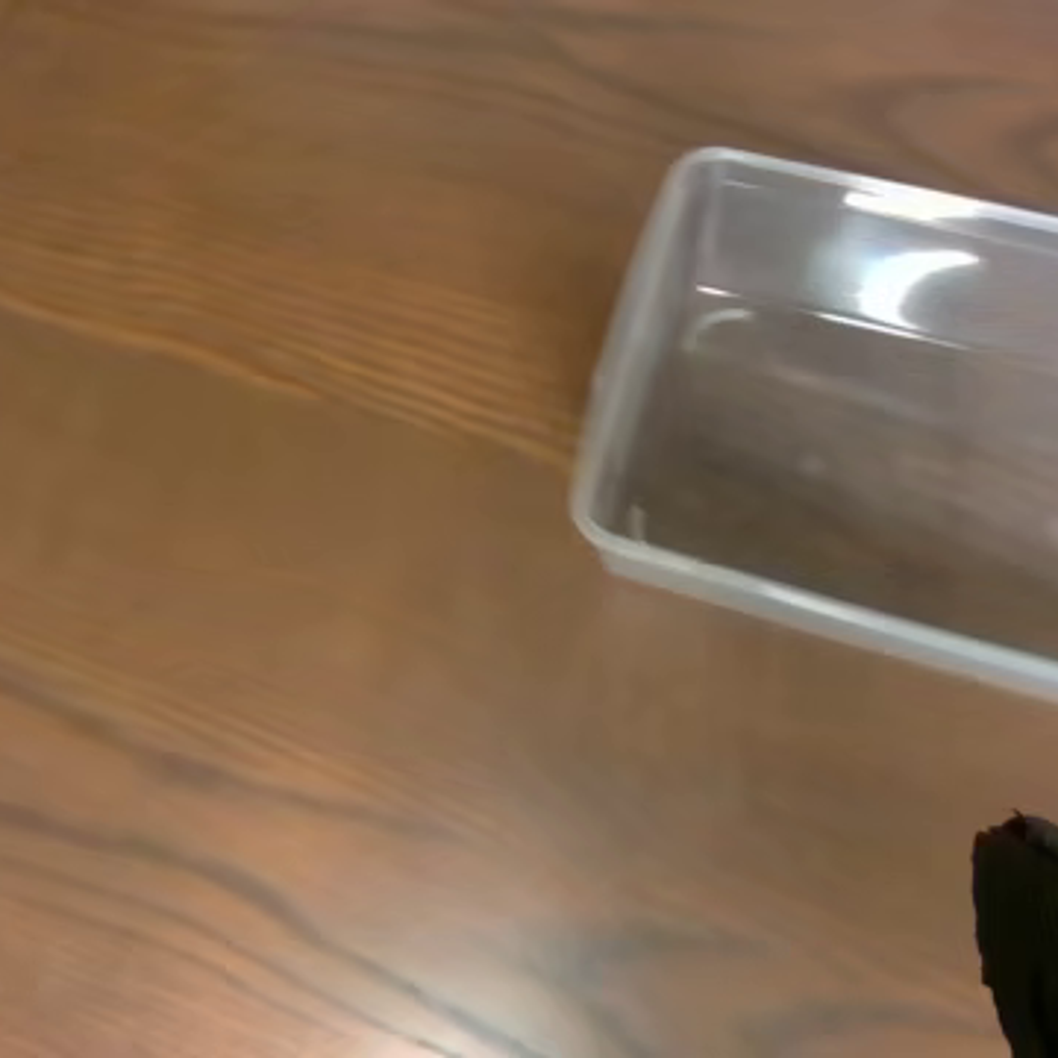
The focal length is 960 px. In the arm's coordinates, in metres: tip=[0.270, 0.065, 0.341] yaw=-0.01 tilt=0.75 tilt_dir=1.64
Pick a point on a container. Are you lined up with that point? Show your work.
Container: at (1000, 439)
Where the gripper would land if it went straight down: (569, 829)
Gap right in the picture ≈ 0.212 m
Gap up in the picture ≈ 0.183 m
Picture right, in the arm's axes = (cos(yaw), sin(yaw)) = (cos(-0.01), sin(-0.01)) = (1.000, -0.010)
Picture up, in the arm's axes = (-sin(yaw), cos(yaw)) = (0.010, 1.000)
Move = gap right * picture right + gap up * picture up = 0.212 * (1.000, -0.010) + 0.183 * (0.010, 1.000) = (0.214, 0.181) m
Target = tip + move = (0.270, 0.065) + (0.214, 0.181) = (0.484, 0.246) m
Length of the move = sqrt(0.214^2 + 0.181^2) = 0.280 m
Lined up (within 0.02 m)? 0.280 >= 0.02, so no
